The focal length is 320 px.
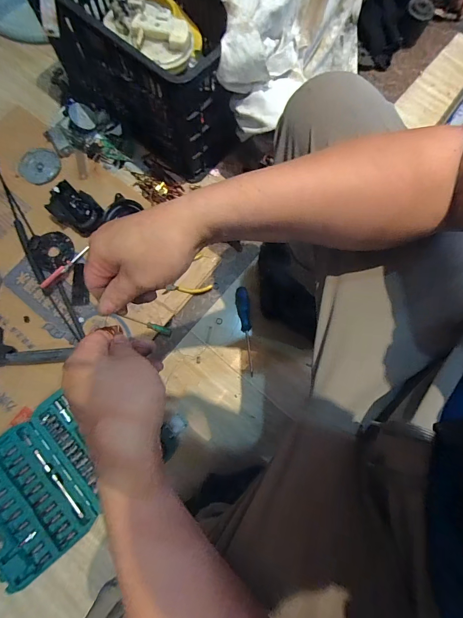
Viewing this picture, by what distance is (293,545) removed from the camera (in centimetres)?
29.4

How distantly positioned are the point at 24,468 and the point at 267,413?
504mm

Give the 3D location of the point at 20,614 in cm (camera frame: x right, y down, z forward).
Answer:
(-40.4, 58.4, 60.3)

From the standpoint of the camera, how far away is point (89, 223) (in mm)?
706

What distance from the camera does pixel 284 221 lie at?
0.260 metres

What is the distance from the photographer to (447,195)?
0.247 m

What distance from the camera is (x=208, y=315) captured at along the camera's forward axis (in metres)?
0.733

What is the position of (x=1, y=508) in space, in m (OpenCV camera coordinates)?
(-0.458, 0.396, 0.627)

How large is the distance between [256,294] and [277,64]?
1.501 ft

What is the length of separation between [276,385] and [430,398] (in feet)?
1.387

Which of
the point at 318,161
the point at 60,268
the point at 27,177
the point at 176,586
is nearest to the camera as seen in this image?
the point at 176,586

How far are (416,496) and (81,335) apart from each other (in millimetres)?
670

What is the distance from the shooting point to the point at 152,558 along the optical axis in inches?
7.32

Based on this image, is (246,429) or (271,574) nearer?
(271,574)

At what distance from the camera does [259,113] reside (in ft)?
1.998

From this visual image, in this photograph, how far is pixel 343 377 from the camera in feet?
1.163

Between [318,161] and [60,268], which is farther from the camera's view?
[60,268]

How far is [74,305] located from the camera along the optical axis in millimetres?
722

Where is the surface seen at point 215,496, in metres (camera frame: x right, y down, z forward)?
(-0.032, 0.364, 0.614)

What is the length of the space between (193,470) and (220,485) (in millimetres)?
62

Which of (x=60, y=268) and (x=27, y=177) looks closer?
(x=60, y=268)

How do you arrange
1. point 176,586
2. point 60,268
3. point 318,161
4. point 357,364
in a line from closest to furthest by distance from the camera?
point 176,586, point 318,161, point 357,364, point 60,268

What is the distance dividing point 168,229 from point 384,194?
6.79 inches
